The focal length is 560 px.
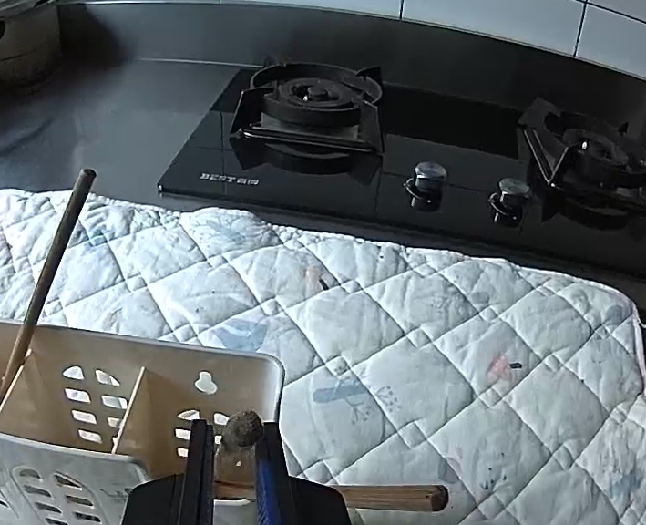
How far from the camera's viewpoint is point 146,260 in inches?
20.12

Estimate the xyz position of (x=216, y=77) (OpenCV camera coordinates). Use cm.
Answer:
(-18.0, -33.1, 94.8)

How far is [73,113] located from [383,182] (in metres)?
0.496

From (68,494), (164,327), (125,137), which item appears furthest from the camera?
(125,137)

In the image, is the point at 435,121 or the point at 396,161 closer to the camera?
the point at 396,161

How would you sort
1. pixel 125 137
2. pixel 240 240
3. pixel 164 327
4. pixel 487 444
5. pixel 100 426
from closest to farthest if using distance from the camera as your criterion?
pixel 100 426
pixel 487 444
pixel 164 327
pixel 240 240
pixel 125 137

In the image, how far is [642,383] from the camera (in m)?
0.455

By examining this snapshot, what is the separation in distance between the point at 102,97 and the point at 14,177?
0.263m

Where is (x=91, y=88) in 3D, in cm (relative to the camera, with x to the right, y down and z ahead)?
(-39.2, -31.0, 88.7)

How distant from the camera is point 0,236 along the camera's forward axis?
1.699 feet

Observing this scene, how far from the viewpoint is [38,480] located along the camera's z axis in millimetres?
221

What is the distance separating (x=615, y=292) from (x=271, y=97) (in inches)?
20.40

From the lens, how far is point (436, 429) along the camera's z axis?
40.1 cm

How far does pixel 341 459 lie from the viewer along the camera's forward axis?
371 millimetres

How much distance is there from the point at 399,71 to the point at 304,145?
33.6 cm

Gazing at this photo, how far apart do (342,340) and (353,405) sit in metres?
0.066

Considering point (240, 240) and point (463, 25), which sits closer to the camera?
point (240, 240)

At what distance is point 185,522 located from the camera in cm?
8.0

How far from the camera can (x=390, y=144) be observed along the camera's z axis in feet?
2.592

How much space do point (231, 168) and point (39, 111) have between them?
382 mm

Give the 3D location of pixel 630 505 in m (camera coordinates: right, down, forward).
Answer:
(0.245, 0.177, 0.356)

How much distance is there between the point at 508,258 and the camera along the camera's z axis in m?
0.619

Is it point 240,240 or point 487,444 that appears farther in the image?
point 240,240
